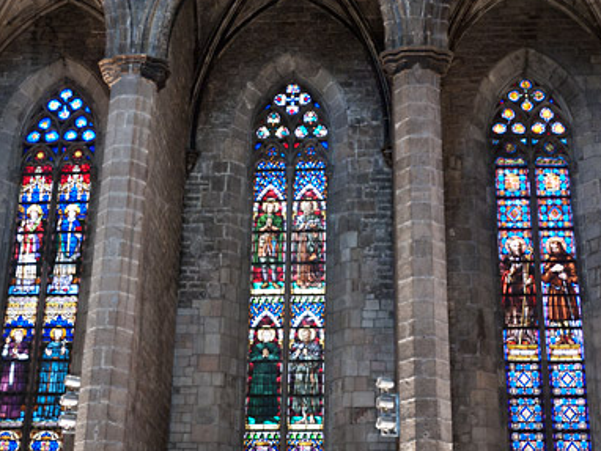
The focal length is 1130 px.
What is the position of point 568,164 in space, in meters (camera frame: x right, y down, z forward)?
(4.15, -0.95, 17.53)

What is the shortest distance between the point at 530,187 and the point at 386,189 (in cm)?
226

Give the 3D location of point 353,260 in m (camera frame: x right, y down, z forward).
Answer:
(0.78, 0.51, 16.82)

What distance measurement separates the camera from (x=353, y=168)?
17425 mm

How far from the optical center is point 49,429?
53.2 feet

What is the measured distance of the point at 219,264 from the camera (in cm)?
1692

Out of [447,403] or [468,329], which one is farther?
[468,329]

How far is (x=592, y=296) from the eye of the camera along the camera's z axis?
1646cm

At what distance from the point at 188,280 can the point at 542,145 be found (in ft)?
19.3

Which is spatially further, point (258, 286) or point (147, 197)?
point (258, 286)

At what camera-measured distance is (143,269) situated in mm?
14026

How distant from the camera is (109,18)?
1513cm

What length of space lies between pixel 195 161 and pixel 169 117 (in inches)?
64.2

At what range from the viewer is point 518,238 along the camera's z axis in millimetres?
17107

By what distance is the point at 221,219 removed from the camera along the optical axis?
17225 millimetres

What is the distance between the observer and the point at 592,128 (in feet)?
57.1

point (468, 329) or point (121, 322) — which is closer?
point (121, 322)

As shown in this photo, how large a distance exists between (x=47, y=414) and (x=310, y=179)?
532 centimetres

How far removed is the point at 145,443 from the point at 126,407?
151 centimetres

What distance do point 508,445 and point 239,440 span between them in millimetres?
3788

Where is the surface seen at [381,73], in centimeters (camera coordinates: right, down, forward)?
(127, -239, 1775)
